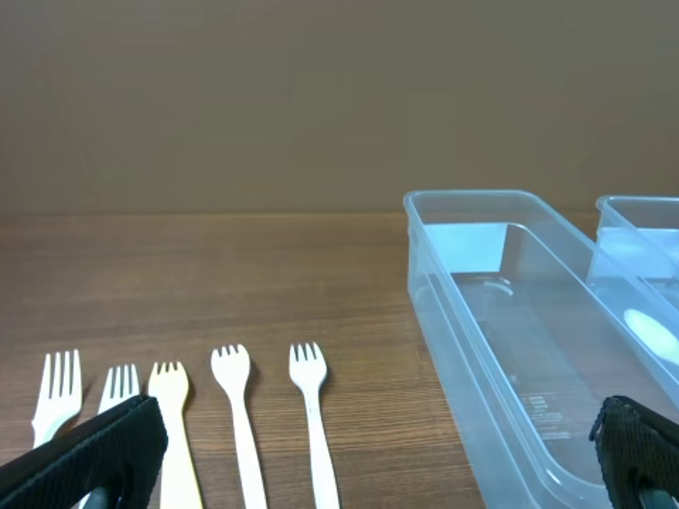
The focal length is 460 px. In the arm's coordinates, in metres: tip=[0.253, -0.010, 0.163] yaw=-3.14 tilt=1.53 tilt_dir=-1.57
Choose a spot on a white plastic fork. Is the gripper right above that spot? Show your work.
White plastic fork: at (61, 395)
Going straight down, the gripper lands: below the picture
Error right in the picture ≈ -0.223 m
Error up in the picture ≈ 0.169 m
Picture right, in the arm's axes = (cos(yaw), sin(yaw)) = (cos(-3.14), sin(-3.14)) = (-1.000, -0.002)
Picture up, in the arm's axes = (-sin(yaw), cos(yaw)) = (0.002, -1.000)
Move = error right × picture right + error up × picture up = -0.223 × (-1.000, -0.002) + 0.169 × (0.002, -1.000) = (0.223, -0.169) m
New position = tip + move = (0.253, -0.010) + (0.223, -0.169) = (0.476, -0.179) m
Length of the move = √(0.223² + (-0.169)²) = 0.280 m
Lined up (within 0.02 m)? 0.280 ≥ 0.02, so no
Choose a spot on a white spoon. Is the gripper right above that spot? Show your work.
White spoon: at (648, 330)
Going straight down, the gripper lands: below the picture
Error right in the picture ≈ 0.198 m
Error up in the picture ≈ 0.200 m
Picture right, in the arm's axes = (cos(yaw), sin(yaw)) = (cos(-3.14), sin(-3.14)) = (-1.000, -0.002)
Picture up, in the arm's axes = (-sin(yaw), cos(yaw)) = (0.002, -1.000)
Move = error right × picture right + error up × picture up = 0.198 × (-1.000, -0.002) + 0.200 × (0.002, -1.000) = (-0.198, -0.200) m
New position = tip + move = (0.253, -0.010) + (-0.198, -0.200) = (0.055, -0.210) m
Length of the move = √((-0.198)² + (-0.200)²) = 0.281 m
Lined up (within 0.02 m)? 0.281 ≥ 0.02, so no
